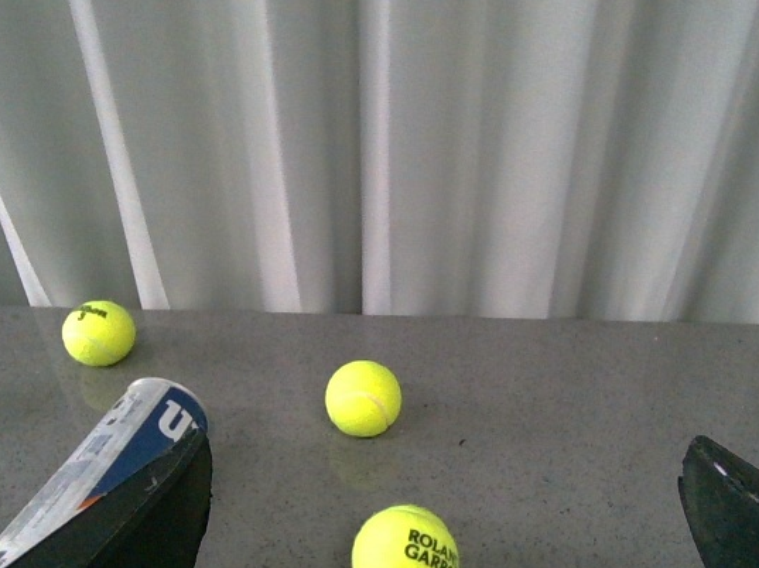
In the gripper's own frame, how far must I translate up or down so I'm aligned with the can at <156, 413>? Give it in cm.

down 19.7cm

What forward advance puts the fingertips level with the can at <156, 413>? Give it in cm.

24.9cm

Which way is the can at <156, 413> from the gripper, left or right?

left

